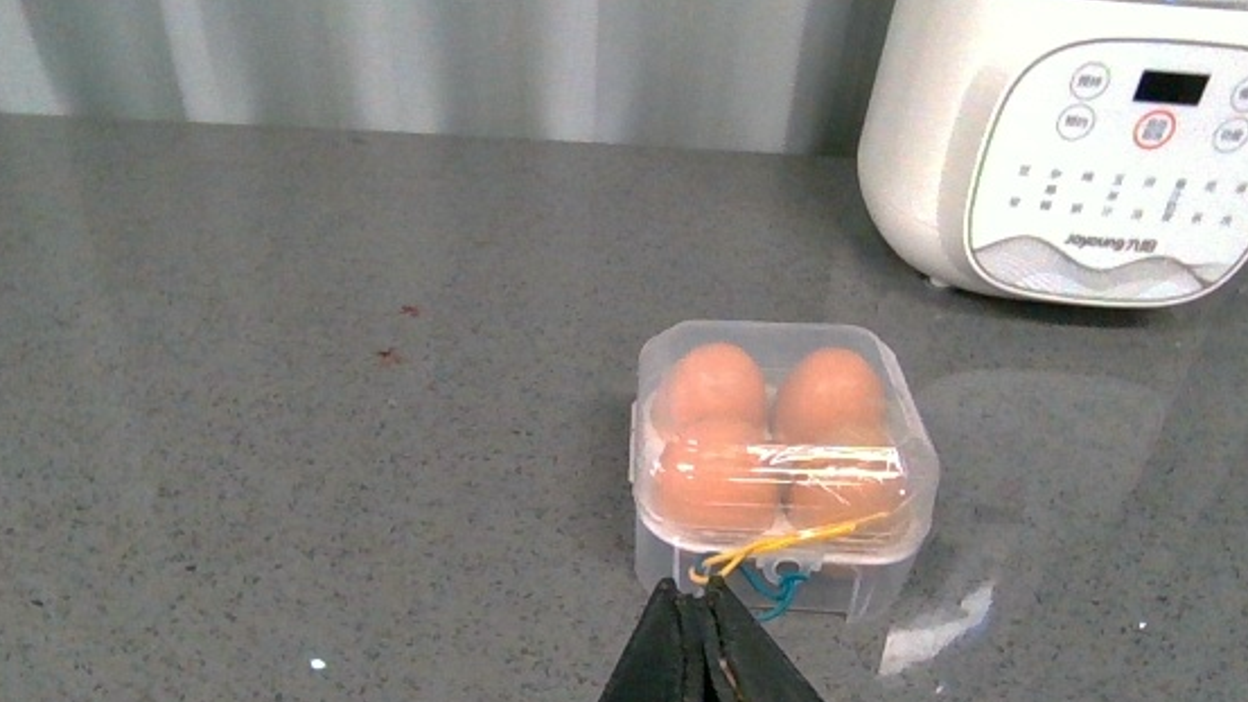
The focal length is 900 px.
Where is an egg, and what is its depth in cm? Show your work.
Location: (831, 396)
Edges: (777, 396), (883, 396)
Size in the image = 883 − 777 = 106 px
Real size ≈ 3.9 cm
Depth = focal length × real size ÷ size in the image = 900 × 3.9 ÷ 106 = 33.1 cm
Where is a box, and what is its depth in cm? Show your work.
Location: (781, 459)
Edges: (630, 464), (936, 477)
Size in the image = √((936 − 630)² + (477 − 464)²) = 306 px
Real size ≈ 9.9 cm
Depth = focal length × real size ÷ size in the image = 900 × 9.9 ÷ 306 = 29.1 cm
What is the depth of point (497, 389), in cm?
42.1
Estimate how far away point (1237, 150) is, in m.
0.431
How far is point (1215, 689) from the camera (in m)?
0.296
